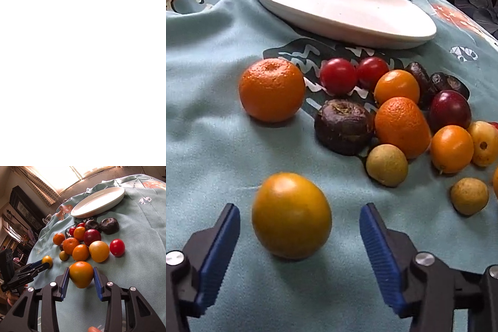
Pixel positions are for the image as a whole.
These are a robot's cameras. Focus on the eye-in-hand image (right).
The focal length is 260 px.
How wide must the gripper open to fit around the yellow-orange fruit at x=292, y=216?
about 4.0 centimetres
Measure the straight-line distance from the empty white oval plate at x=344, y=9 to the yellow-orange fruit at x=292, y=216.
about 33.2 centimetres
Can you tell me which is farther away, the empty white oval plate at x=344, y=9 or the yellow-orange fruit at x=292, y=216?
the empty white oval plate
